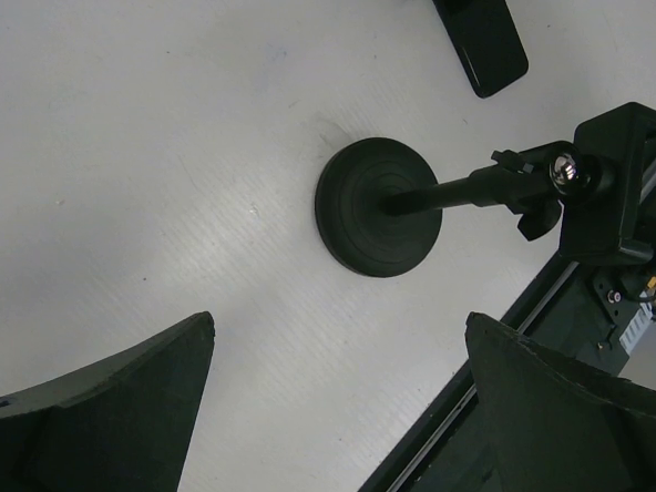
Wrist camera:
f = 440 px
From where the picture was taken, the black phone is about 15.5 inches away.
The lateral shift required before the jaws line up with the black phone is 5.0 inches right.
